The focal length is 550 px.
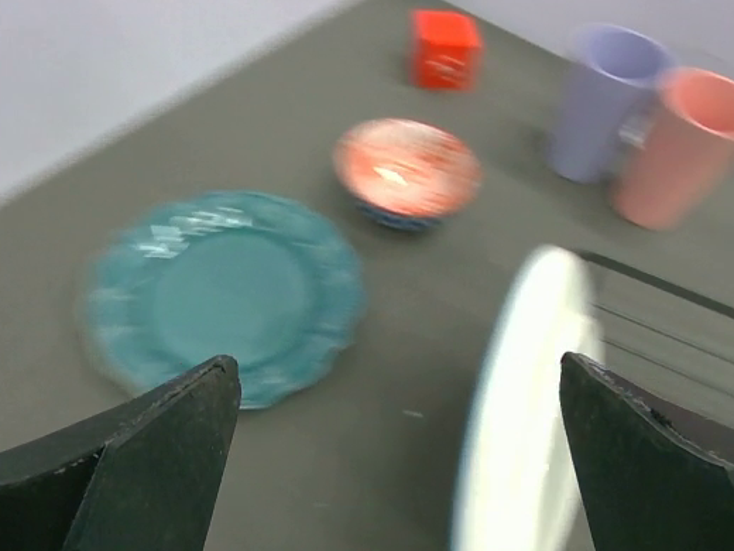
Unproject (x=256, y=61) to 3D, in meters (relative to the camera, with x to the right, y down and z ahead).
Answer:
(-0.128, -0.247, 0.654)

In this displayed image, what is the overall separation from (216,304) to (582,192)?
37.7 cm

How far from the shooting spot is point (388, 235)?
50.8 centimetres

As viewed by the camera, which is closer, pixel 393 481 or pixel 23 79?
pixel 393 481

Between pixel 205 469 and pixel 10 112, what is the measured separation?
0.46 metres

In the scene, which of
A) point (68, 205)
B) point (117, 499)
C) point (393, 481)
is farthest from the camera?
point (68, 205)

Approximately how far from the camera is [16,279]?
45.4cm

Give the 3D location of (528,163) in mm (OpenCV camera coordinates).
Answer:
(172, -119, 583)

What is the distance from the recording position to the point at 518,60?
69.8 centimetres

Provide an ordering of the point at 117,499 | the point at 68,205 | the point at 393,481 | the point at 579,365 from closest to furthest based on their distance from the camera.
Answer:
the point at 117,499
the point at 579,365
the point at 393,481
the point at 68,205

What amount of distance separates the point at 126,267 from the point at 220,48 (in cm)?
29.4

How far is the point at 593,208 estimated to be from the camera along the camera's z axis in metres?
0.55

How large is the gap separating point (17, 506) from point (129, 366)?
35.1 cm

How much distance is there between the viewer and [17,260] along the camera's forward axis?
0.47 meters

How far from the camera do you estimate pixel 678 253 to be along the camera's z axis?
520mm

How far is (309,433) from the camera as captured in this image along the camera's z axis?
0.39 meters

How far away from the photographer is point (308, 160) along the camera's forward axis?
0.56m

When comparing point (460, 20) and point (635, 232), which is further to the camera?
point (460, 20)

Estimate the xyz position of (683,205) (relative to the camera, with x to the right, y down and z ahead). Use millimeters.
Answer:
(299, -66, 507)

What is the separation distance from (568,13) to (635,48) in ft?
0.75

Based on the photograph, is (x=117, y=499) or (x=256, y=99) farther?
(x=256, y=99)

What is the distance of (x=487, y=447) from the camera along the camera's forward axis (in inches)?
8.23

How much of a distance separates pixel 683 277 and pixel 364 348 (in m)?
0.31
